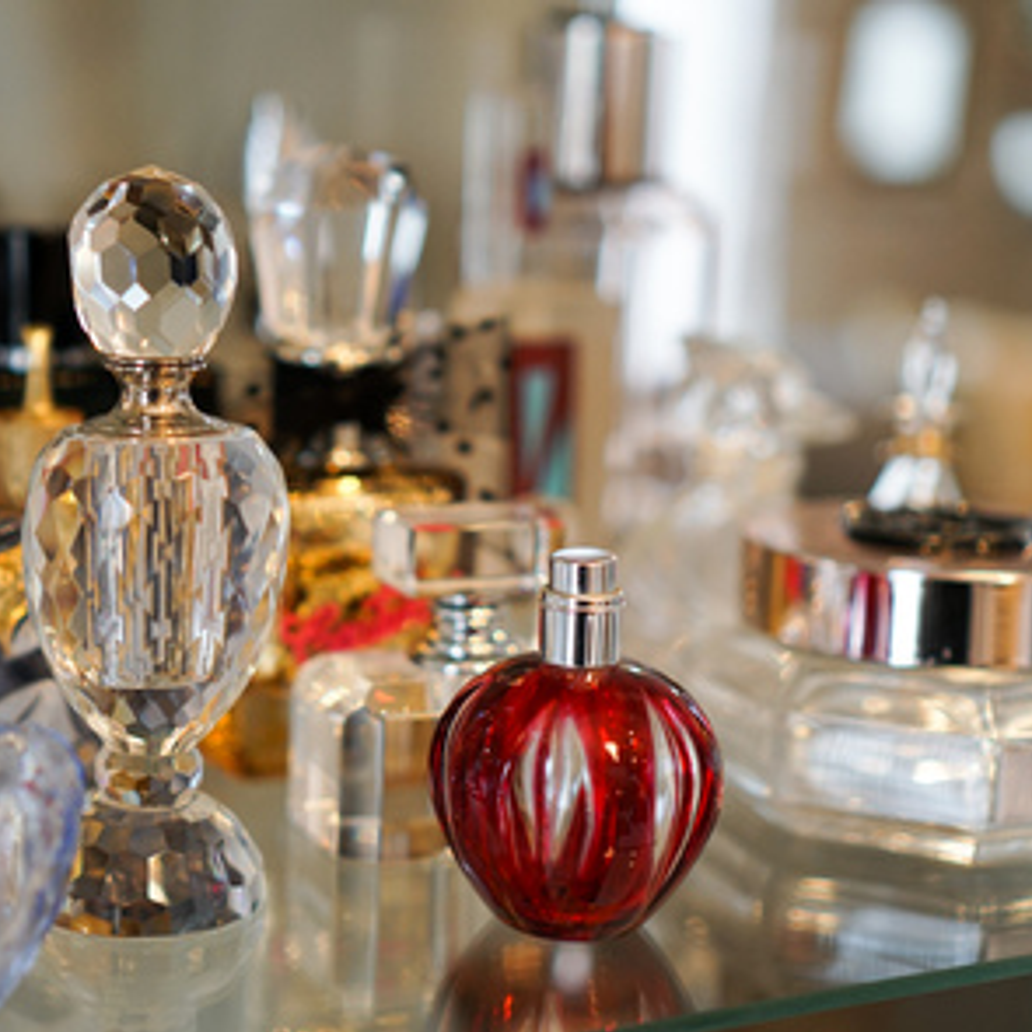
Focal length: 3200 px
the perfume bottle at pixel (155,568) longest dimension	15.0 centimeters.
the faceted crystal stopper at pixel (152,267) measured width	3.1 centimeters.
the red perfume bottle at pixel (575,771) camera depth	62.8 centimeters.
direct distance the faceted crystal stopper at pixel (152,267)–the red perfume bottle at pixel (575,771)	12.8 centimeters.
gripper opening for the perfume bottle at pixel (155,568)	5.0 centimeters.
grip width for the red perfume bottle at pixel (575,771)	5.7 centimeters.
